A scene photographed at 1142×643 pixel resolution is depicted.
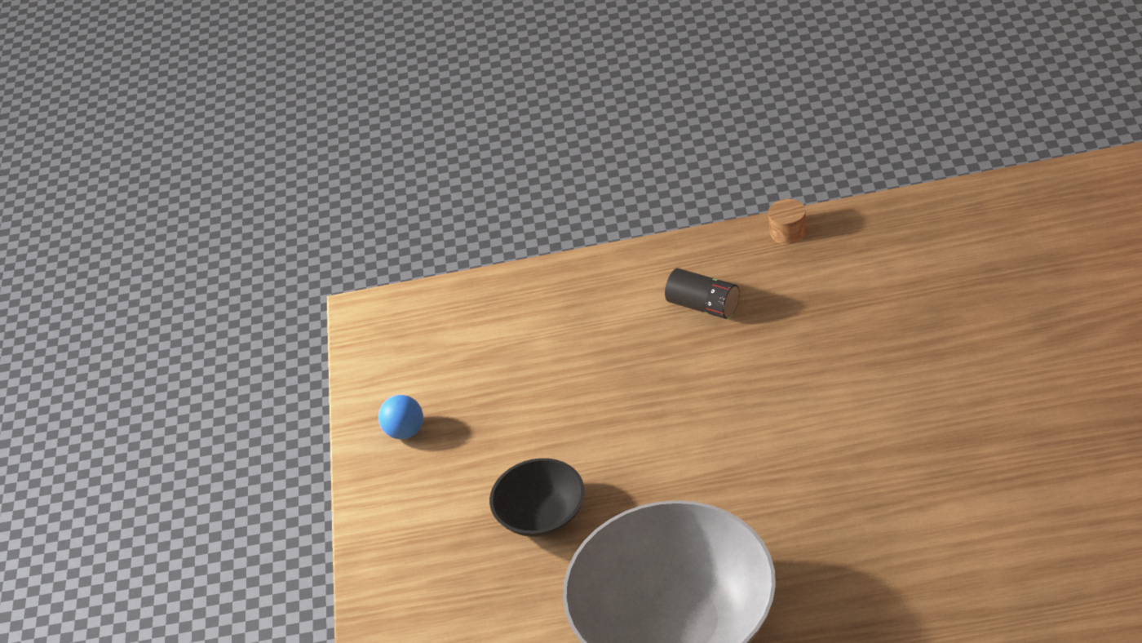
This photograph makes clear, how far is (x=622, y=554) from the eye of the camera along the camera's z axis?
1.51 metres

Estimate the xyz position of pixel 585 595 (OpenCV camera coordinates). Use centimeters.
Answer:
(1.1, 21.8, 148.1)

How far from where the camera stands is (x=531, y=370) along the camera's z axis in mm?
1705

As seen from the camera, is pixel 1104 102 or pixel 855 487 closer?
pixel 855 487

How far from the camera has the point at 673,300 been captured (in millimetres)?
1720

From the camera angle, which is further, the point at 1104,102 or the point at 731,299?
the point at 1104,102

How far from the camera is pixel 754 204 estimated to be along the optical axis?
3.06m

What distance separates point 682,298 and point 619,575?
0.31m

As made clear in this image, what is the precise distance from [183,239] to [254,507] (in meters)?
0.65

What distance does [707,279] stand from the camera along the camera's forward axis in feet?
5.60

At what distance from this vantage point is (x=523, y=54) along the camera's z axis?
3.44 meters

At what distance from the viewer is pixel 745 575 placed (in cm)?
148.0

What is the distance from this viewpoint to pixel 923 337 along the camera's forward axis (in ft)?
5.44

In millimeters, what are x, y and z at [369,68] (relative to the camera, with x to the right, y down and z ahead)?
(-377, -474, 3485)

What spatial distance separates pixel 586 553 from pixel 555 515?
92 millimetres

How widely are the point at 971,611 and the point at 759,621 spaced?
0.568 ft
